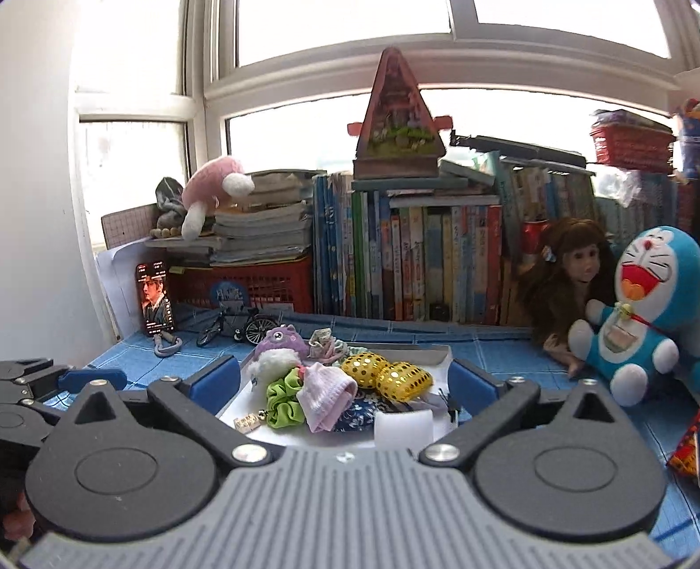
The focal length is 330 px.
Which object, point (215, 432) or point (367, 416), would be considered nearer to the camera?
point (215, 432)

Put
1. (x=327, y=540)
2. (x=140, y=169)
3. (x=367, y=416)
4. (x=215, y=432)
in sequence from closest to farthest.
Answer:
(x=327, y=540) < (x=215, y=432) < (x=367, y=416) < (x=140, y=169)

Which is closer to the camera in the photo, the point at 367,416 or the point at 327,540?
the point at 327,540

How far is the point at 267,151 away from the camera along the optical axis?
830mm

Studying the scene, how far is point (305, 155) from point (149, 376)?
2.062 feet

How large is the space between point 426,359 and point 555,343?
215 mm

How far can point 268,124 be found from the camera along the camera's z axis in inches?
31.62

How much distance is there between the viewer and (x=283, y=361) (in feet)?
1.344

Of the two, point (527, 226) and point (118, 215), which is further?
point (118, 215)

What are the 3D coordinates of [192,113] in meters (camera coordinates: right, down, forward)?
(-0.440, -0.477, 0.761)

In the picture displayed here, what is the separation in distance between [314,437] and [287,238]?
14.42 inches

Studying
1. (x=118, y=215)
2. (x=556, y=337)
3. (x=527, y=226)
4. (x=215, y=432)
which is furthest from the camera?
(x=118, y=215)

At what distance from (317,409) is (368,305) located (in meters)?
0.345

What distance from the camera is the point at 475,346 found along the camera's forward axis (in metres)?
0.526

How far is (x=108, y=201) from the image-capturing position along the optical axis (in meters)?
0.567

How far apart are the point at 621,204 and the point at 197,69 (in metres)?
1.073

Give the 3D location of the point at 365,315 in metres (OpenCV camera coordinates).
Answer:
(0.032, 0.062, 0.668)

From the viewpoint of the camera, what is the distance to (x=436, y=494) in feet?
0.152

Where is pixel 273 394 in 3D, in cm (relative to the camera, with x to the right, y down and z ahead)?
(-9.4, 13.5, 38.5)

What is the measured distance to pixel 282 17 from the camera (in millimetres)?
698

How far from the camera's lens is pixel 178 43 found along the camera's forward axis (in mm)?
665

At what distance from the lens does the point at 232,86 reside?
0.741 meters

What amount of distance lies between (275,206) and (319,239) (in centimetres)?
10.6
